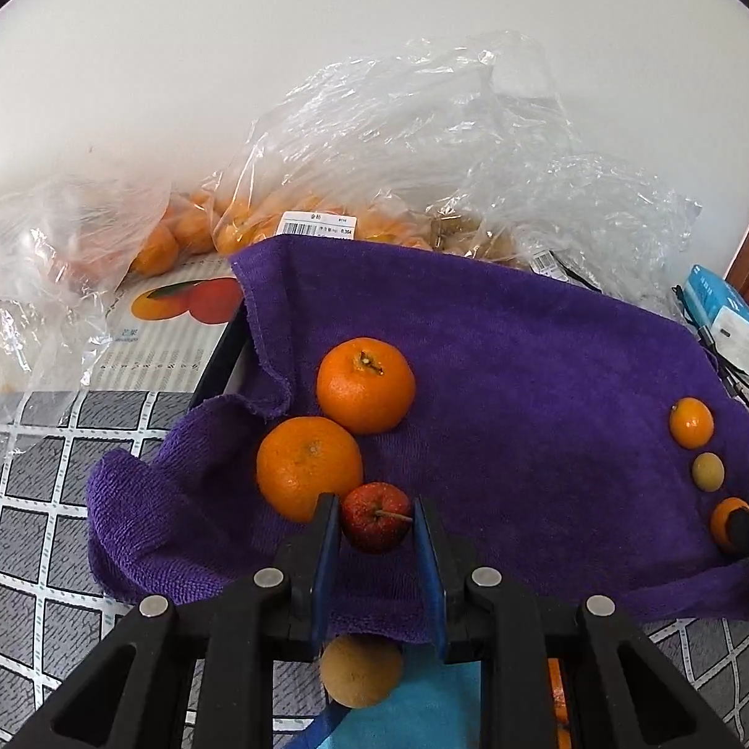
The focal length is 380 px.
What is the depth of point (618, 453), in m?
0.180
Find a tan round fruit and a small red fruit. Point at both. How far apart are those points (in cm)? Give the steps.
Tan round fruit: at (358, 667), depth ≈ 9.4 cm
Small red fruit: at (376, 510), depth ≈ 11.2 cm
Offset across the image ≈ 4.6 cm
Depth offset = 11.2 - 9.4 = 1.8 cm
Straight-line distance = √(offset across the image² + depth offset²) = √(4.6² + 1.8²) = 4.9 cm
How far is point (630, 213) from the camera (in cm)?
25.7
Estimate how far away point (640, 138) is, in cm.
25.6
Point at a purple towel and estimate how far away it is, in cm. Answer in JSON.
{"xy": [534, 435], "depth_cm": 18.1}
